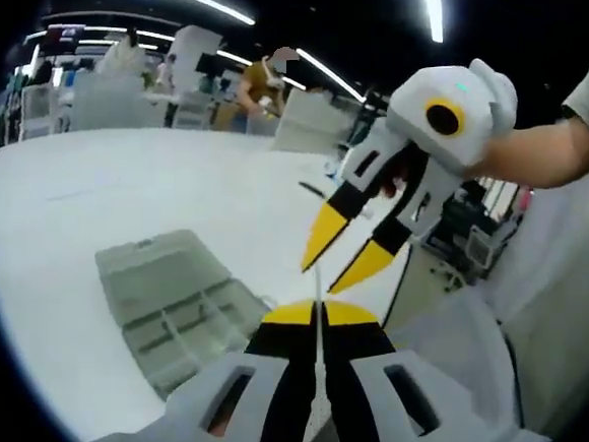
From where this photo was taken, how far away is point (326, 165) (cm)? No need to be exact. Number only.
129
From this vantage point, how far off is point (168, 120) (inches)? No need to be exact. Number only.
87
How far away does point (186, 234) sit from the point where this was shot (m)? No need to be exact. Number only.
0.31
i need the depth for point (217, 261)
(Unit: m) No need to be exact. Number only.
0.28
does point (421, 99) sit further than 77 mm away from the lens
yes
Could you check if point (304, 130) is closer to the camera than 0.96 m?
no
